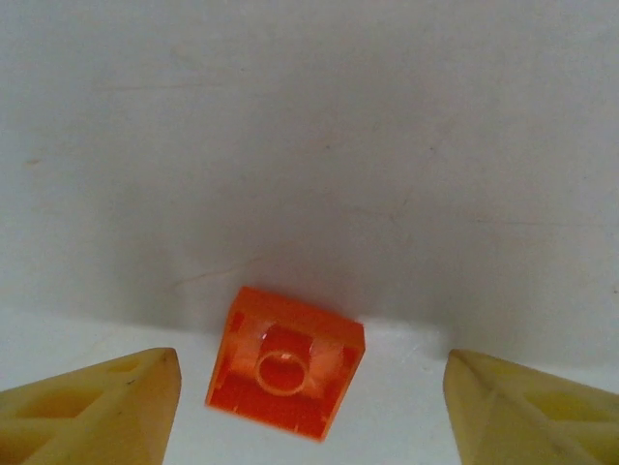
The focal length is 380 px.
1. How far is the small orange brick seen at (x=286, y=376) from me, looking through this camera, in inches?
3.7 in
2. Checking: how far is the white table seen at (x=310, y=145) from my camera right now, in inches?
3.3 in
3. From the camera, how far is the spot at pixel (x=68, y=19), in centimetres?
7.9 cm
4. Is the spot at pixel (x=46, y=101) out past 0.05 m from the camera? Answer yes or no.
Yes
